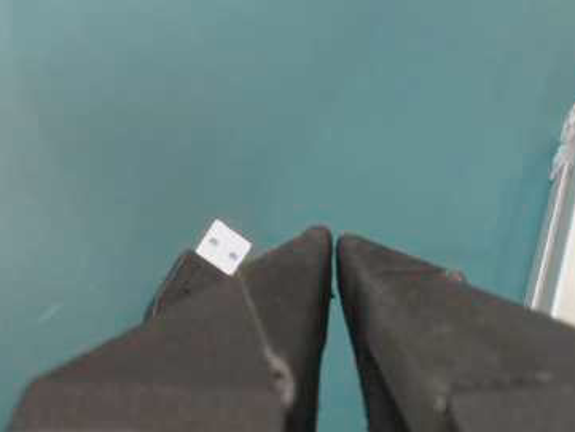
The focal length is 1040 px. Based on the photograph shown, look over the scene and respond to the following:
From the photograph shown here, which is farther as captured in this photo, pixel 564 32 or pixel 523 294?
pixel 564 32

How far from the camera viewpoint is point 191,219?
0.908ft

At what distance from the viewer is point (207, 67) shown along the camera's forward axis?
1.035 ft

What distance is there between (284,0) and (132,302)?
13.2 cm

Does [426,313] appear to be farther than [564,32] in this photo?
No

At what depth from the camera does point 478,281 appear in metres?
0.283

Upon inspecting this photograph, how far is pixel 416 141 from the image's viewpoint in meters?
0.313

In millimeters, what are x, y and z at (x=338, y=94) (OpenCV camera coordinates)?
(16, -37, 320)

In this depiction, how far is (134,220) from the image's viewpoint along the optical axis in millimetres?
273

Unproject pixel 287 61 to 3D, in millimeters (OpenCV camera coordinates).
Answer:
(0, -48, 325)

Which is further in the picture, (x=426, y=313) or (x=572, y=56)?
(x=572, y=56)

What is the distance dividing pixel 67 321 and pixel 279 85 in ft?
0.349

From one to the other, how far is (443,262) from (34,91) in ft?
0.409

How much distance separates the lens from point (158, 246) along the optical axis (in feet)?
0.882

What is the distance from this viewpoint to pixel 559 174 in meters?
0.309

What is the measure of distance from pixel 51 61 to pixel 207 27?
51 millimetres

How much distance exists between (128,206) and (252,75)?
0.217 ft

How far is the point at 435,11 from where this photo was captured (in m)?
0.357

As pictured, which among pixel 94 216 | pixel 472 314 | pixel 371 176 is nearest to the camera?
pixel 472 314

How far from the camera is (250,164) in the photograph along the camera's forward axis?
0.293m

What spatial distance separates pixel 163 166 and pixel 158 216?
0.018 m

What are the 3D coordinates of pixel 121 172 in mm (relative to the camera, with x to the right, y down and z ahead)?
(-45, -12, 282)

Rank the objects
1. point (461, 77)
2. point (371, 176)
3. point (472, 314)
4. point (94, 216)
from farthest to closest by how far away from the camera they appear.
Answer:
point (461, 77)
point (371, 176)
point (94, 216)
point (472, 314)
